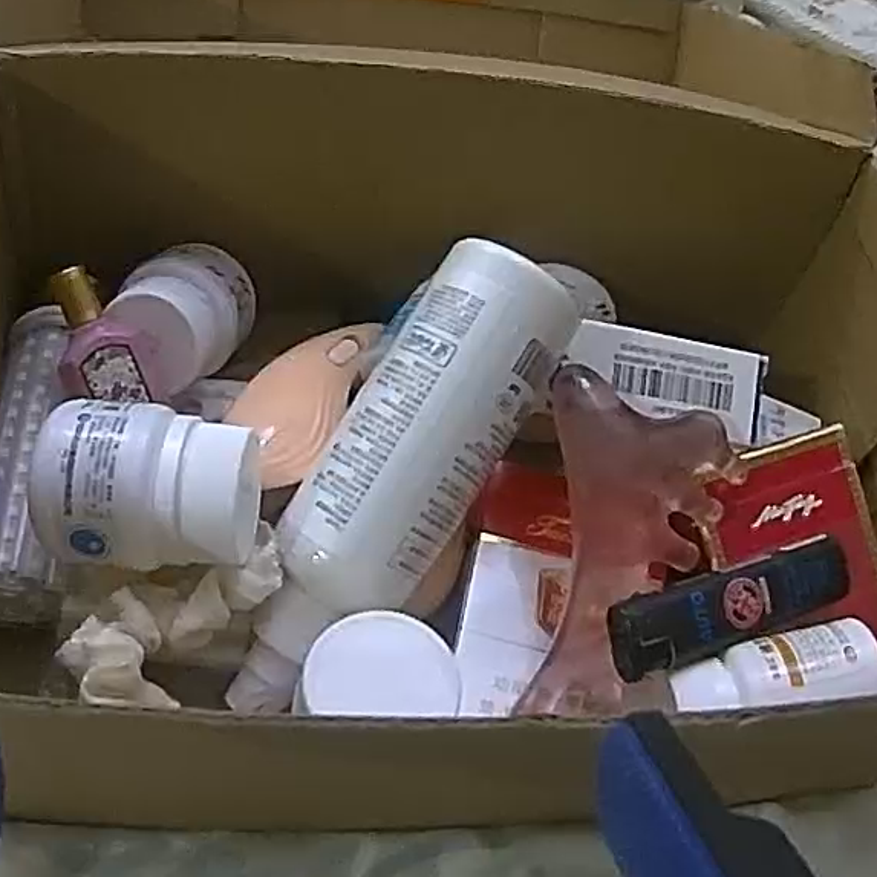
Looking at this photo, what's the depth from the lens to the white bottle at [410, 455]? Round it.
22 cm
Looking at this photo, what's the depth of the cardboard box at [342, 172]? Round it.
27 cm
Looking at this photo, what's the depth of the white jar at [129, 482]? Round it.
20 cm
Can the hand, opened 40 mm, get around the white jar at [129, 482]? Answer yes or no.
no
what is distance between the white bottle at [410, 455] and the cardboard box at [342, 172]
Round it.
10 cm
